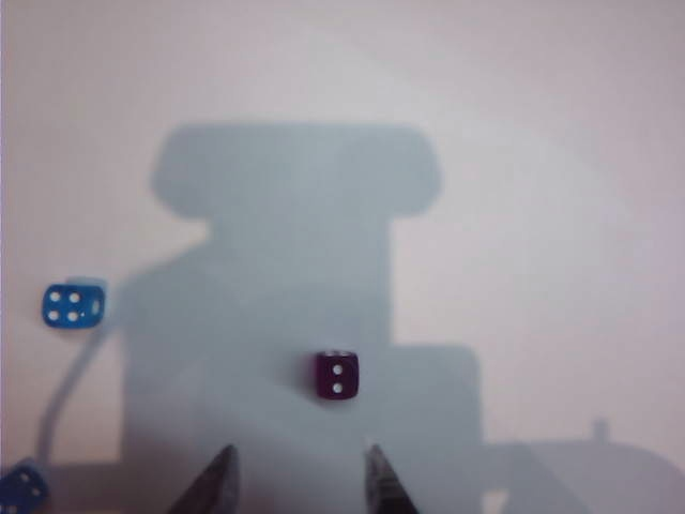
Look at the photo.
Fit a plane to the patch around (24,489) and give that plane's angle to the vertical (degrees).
40
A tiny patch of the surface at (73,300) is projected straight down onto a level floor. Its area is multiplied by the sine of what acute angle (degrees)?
77
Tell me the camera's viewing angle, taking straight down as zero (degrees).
5
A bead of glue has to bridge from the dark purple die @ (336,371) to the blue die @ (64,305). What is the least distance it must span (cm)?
5.9
